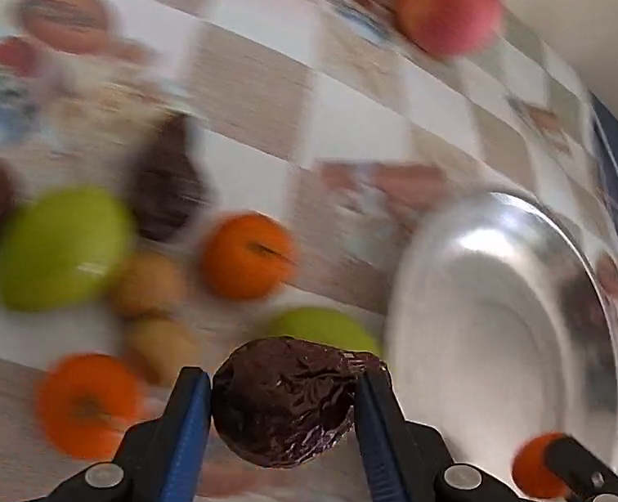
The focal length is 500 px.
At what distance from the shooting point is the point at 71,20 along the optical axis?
20.6 centimetres

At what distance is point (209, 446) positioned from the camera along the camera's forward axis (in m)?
0.186

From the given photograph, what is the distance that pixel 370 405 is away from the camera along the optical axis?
0.101 metres

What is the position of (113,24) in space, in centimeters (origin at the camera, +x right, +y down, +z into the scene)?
(-9.6, -11.3, 21.7)

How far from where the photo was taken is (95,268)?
0.156 m

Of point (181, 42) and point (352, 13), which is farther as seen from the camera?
point (352, 13)

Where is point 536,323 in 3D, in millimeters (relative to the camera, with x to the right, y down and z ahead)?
(161, 51, 326)

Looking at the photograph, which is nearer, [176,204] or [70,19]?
[176,204]

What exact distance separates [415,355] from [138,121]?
0.180 meters

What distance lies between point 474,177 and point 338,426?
9.52 inches

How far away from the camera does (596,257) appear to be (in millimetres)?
391

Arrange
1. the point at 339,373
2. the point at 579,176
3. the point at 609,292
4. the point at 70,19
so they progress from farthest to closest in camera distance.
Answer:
1. the point at 579,176
2. the point at 609,292
3. the point at 70,19
4. the point at 339,373

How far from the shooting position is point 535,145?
40.2 cm

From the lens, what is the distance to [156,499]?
6.8cm

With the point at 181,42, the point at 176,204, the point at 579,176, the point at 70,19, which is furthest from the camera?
the point at 579,176

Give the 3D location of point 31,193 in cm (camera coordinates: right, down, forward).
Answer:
(-11.1, -2.3, 17.8)

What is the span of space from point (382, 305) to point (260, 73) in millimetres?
138

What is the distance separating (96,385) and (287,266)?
89 millimetres

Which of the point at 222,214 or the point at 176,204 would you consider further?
the point at 222,214

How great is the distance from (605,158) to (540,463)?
1.416 feet

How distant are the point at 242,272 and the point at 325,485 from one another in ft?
0.340

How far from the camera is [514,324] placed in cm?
31.1

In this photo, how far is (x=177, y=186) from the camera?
17.6 centimetres
